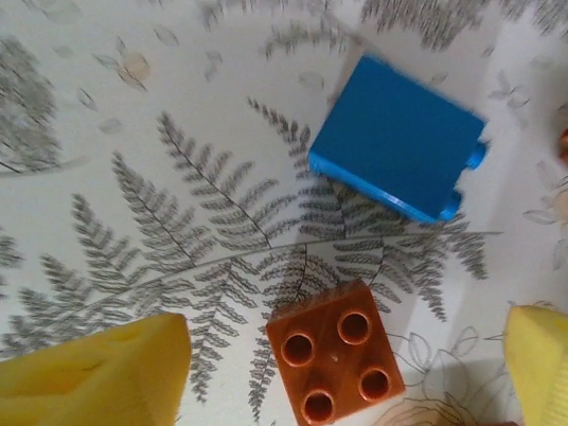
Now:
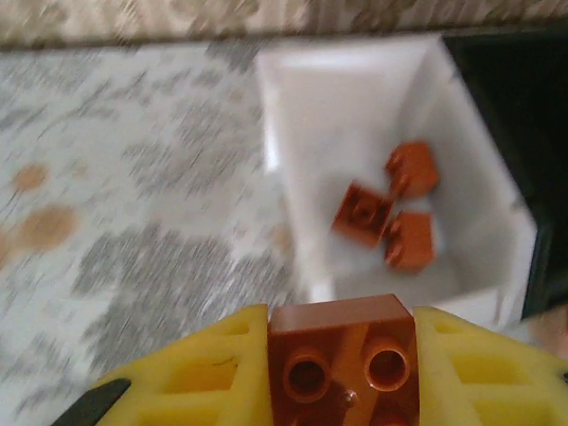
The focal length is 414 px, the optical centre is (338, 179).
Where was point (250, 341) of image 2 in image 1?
on the gripper
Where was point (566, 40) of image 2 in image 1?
out of view
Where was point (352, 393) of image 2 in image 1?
moved
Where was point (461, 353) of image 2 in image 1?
on the gripper
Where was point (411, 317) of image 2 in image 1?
on the gripper
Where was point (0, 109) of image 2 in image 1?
out of view
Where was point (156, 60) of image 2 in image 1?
out of view
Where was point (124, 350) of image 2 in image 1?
[408, 0]
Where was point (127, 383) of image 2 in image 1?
on the gripper
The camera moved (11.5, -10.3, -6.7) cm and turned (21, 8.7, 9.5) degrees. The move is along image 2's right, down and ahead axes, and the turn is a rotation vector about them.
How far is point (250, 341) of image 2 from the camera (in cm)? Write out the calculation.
Match in image 1: it moves with the camera, so can't triangulate
Estimated depth ≈ 7.6 cm
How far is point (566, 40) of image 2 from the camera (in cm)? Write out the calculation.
Match in image 1: out of view, so can't triangulate
Estimated depth ≈ 29.8 cm
